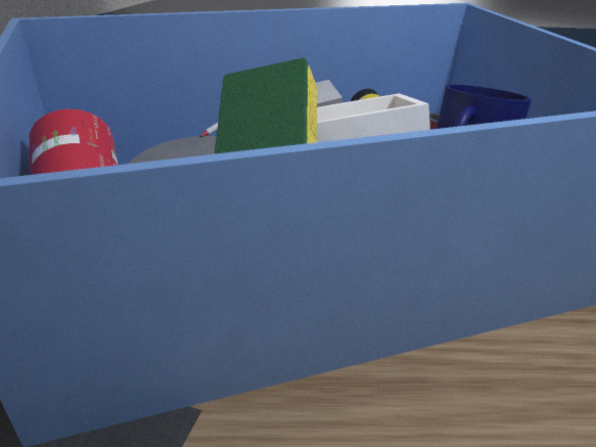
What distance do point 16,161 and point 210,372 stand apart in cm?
26.0

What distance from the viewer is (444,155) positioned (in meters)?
0.351

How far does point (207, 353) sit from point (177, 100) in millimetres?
396

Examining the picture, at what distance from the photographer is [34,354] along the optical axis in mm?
337

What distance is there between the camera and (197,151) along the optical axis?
0.582 meters

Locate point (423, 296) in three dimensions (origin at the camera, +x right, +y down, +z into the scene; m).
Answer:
(0.108, 0.062, 0.430)

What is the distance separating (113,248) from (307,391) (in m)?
0.212

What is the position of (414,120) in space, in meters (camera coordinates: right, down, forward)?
(0.099, -0.087, 0.424)

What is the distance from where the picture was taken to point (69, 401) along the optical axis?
0.370 m

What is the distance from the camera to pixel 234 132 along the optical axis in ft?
1.253

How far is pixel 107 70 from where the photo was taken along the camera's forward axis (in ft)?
2.039

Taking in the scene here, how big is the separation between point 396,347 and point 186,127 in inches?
16.42

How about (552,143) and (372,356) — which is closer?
(552,143)

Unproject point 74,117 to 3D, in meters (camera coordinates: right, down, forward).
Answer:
(-0.205, -0.097, 0.463)

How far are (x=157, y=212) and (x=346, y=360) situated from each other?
22.8cm

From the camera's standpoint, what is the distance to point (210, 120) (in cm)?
69.7

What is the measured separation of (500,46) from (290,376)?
0.516m

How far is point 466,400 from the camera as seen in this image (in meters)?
0.425

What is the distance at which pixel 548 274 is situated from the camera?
18.48 inches
